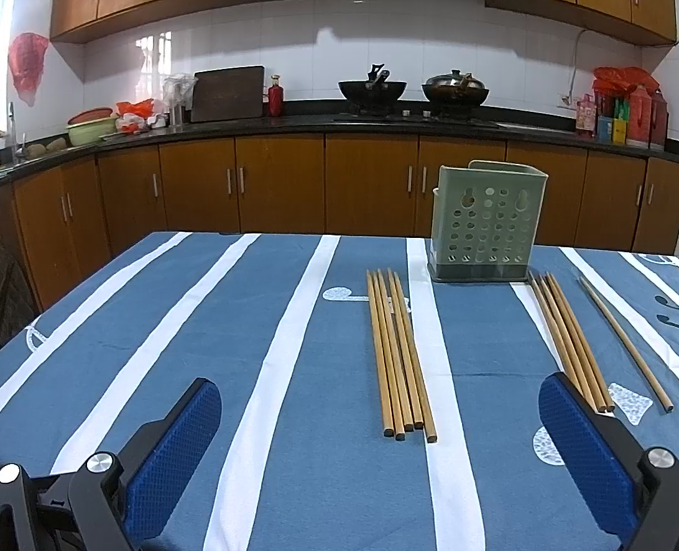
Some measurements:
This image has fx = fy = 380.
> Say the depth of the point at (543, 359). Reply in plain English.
Estimated at 0.32m.
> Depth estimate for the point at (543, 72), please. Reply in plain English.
Around 1.77m.
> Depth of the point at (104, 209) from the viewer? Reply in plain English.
The depth is 1.67m.
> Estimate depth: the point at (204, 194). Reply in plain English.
Close to 1.62m.
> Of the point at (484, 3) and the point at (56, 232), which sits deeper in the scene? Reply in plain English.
I think the point at (484, 3).
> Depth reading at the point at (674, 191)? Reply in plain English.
Approximately 1.43m.
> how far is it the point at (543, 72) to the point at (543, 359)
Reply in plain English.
My estimate is 2.16m.
